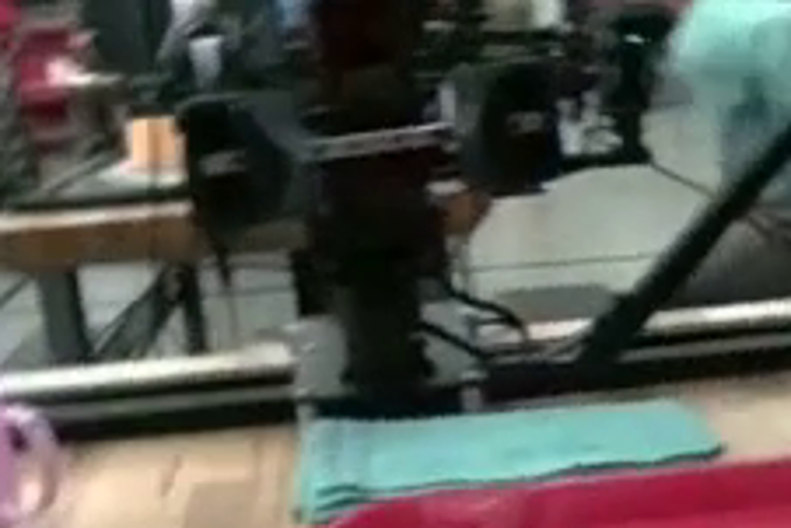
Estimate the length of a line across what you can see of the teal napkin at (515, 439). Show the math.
True size ≈ 24.2 cm
Edges: (300, 475), (690, 410)
Size in pixels = sqrt((690 - 300)^2 + (475 - 410)^2) = 395 px
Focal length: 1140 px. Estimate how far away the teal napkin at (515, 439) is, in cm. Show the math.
Distance = focal length * true size / size in pixels = 1140 * 24.2 / 395 = 69.8 cm
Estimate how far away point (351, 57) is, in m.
0.57
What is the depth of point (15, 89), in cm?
467.8
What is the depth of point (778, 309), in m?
0.88
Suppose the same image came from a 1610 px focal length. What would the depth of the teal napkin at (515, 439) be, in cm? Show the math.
Distance = focal length * true size / size in pixels = 1610 * 24.2 / 395 = 98.6 cm
